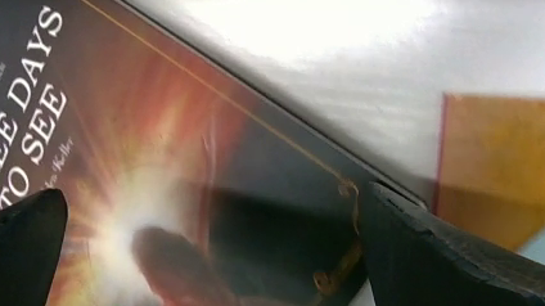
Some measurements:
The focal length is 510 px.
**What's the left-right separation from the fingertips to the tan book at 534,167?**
My estimate is 0.091 m right.

